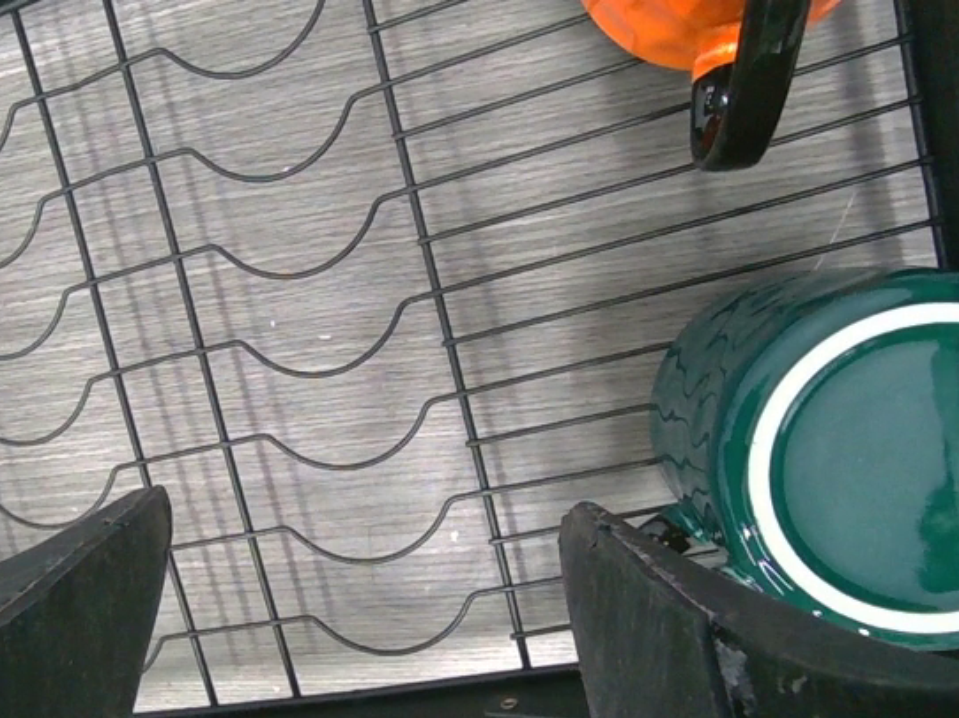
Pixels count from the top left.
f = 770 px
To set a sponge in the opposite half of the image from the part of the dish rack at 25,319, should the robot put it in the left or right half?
right

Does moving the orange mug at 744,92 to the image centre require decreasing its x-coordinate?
yes

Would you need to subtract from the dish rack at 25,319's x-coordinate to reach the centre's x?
no

